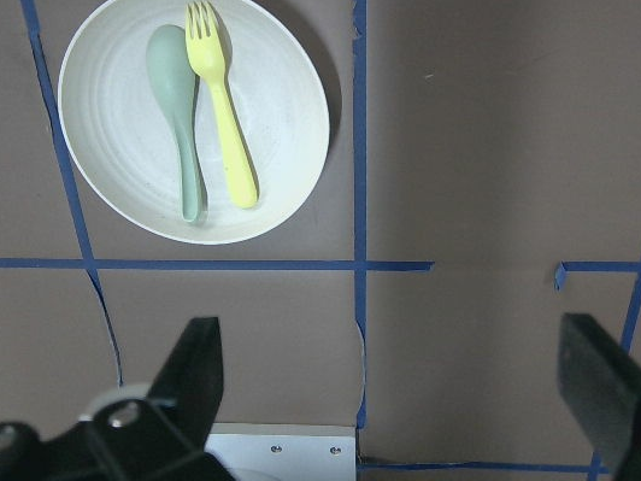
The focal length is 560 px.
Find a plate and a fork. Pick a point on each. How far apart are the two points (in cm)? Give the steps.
Plate: pixel (117, 136), depth: about 43.8 cm
Fork: pixel (203, 41), depth: about 39.5 cm
Difference across the image: about 10.0 cm
Depth difference = 43.8 - 39.5 = 4.3 cm
Straight-line distance = sqrt(difference across the image^2 + depth difference^2) = sqrt(10.0^2 + 4.3^2) = 10.9 cm
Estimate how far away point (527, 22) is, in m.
0.396
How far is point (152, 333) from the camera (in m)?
0.530
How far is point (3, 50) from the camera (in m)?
0.422
